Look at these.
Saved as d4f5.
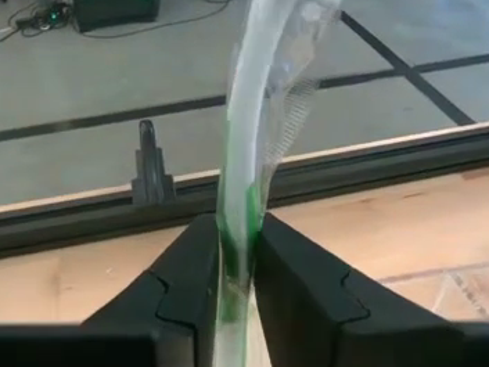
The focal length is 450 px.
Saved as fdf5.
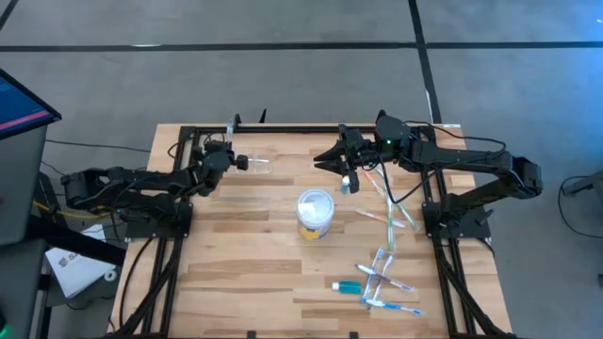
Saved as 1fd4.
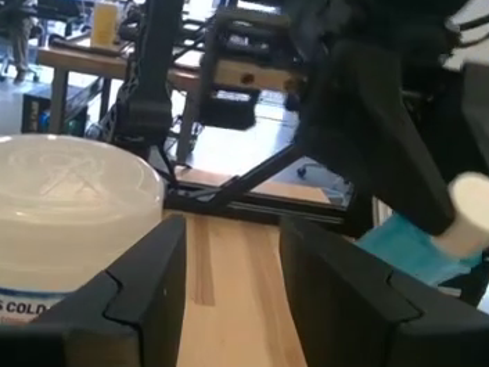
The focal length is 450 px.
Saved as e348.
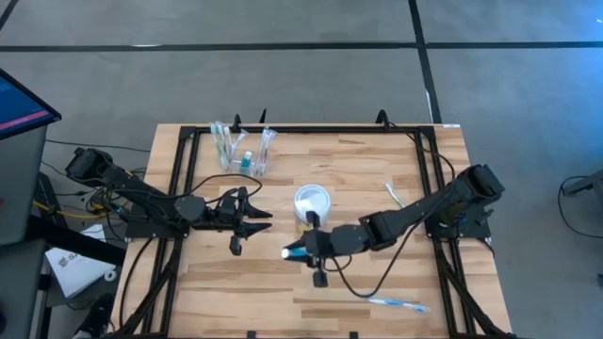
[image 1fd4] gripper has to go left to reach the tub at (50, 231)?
Yes.
